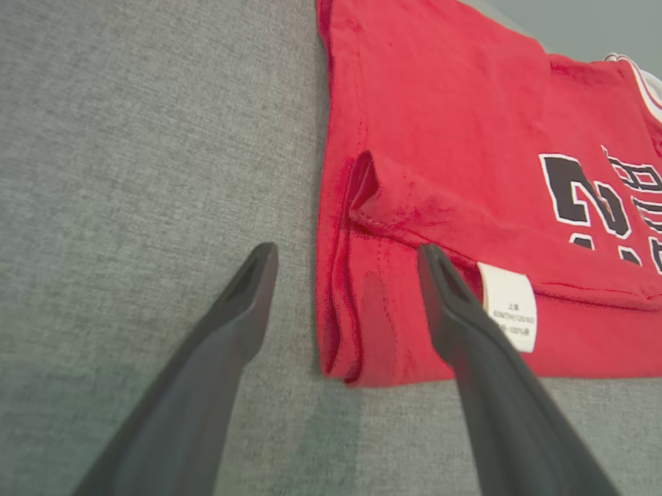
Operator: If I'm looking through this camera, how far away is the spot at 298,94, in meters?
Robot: It's about 0.14 m away.
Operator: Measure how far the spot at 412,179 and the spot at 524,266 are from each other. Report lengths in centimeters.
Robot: Close to 7 cm.
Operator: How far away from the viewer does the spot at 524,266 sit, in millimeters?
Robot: It's 160 mm away.
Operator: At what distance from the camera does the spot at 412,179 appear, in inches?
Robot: Its depth is about 5 in.
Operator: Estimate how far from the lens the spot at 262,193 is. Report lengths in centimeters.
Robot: Around 12 cm.
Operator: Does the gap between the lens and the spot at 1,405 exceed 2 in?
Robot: yes
